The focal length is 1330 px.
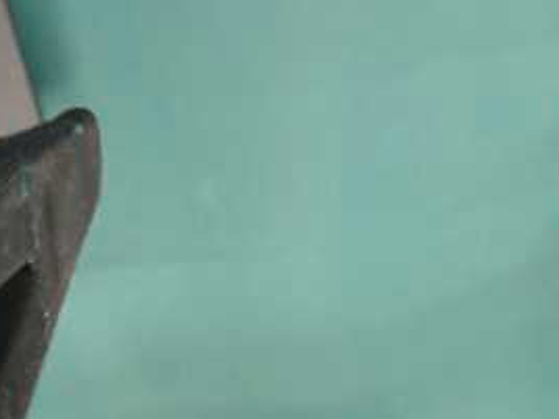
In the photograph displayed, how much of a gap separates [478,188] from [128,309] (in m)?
0.13

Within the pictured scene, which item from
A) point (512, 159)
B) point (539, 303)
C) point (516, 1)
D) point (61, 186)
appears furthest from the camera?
point (539, 303)

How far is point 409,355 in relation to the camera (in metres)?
0.49

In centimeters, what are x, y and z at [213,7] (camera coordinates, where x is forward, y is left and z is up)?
(41.2, 2.1, 6.3)

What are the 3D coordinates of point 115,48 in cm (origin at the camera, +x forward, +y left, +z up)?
(41.7, 5.2, 5.0)

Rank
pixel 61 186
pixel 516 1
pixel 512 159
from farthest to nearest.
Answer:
pixel 512 159 → pixel 516 1 → pixel 61 186

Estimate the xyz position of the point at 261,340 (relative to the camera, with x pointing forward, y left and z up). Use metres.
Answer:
(0.483, 0.006, -0.047)

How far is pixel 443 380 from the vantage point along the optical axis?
1.634ft

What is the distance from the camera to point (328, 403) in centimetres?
50.1

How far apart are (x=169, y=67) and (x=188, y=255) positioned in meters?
0.07

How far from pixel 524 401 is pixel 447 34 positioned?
0.16 metres

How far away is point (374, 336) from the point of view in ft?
1.59

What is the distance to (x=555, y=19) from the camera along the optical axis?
42.2 centimetres

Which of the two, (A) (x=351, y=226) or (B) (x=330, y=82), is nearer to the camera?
(B) (x=330, y=82)

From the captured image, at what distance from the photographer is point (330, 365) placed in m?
0.49

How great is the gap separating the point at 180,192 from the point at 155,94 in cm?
3.8

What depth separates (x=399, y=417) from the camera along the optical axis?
1.662 ft

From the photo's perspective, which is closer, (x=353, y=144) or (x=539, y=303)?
(x=353, y=144)

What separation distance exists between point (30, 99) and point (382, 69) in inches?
4.41

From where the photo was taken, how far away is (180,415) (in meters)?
0.50

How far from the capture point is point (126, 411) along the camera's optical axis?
1.630 ft

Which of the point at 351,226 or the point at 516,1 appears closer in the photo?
the point at 516,1

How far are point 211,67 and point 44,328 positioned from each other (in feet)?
0.92
